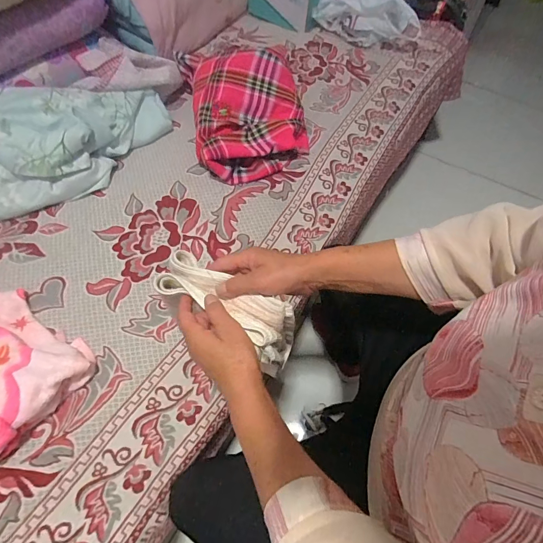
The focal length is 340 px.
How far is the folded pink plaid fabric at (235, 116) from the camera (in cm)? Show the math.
Edges: (234, 49), (260, 180)
Physical size ≈ 32.1 cm
Size in pixels = sqrt((260 - 234)^2 + (180 - 49)^2) = 134 px
Depth = focal length * physical size / size in pixels = 340 * 32.1 / 134 = 81.4 cm
